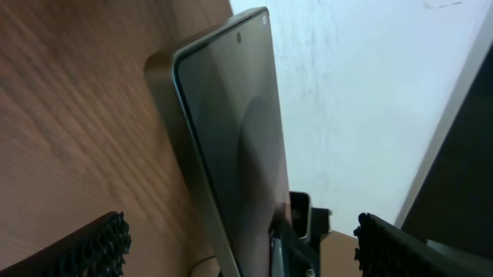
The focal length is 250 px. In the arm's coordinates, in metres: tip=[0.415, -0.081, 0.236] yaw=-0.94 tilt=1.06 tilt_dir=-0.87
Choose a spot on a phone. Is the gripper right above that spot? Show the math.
Phone: at (211, 76)
Going straight down, the gripper lands at: (246, 227)
Offset right in the image ~ -0.011 m
Offset up in the image ~ 0.058 m
Image right, in the arm's axes = (cos(yaw), sin(yaw)) = (cos(-0.94), sin(-0.94)) = (0.590, -0.808)
Image up, in the arm's axes = (-sin(yaw), cos(yaw)) = (0.808, 0.590)
Move = offset right * image right + offset up * image up = -0.011 * (0.590, -0.808) + 0.058 * (0.808, 0.590) = (0.040, 0.043) m
New position = tip + move = (0.415, -0.081) + (0.040, 0.043) = (0.455, -0.038) m
Distance to move = sqrt(0.040**2 + 0.043**2) = 0.059 m
Lined up (within 0.02 m)? 0.059 >= 0.02, so no
